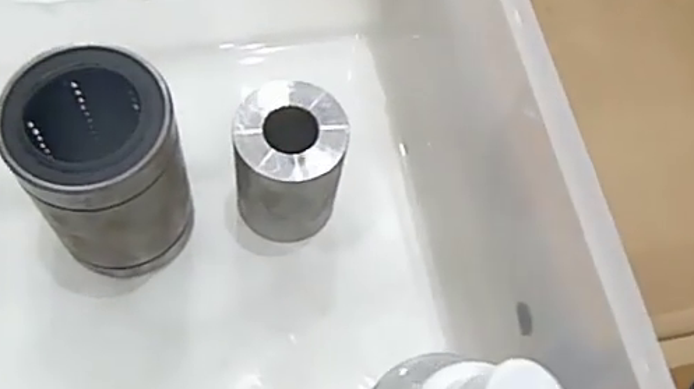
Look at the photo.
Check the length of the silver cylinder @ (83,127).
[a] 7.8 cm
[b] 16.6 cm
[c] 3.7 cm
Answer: [a]
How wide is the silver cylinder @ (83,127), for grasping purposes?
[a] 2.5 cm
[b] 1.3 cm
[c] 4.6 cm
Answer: [c]
